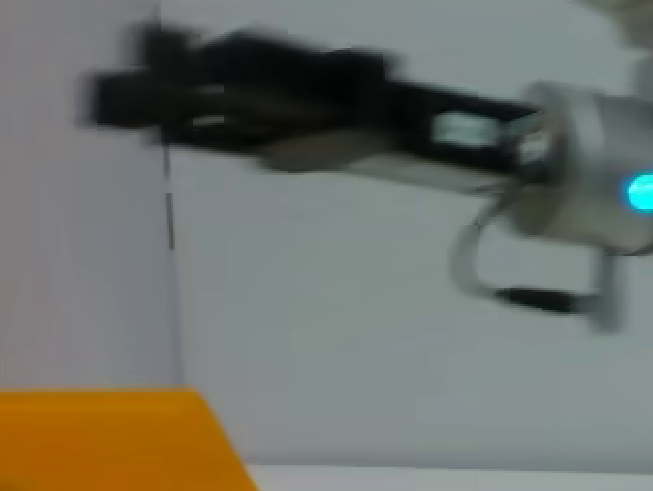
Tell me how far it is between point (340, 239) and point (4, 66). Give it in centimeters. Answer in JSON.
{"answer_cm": 26.3}
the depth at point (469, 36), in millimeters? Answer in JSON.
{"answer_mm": 819}
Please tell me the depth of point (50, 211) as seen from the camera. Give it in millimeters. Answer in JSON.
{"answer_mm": 767}
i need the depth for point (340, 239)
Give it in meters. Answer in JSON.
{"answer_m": 0.864}
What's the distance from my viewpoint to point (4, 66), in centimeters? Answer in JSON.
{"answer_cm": 72.5}
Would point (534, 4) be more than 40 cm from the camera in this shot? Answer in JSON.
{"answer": true}
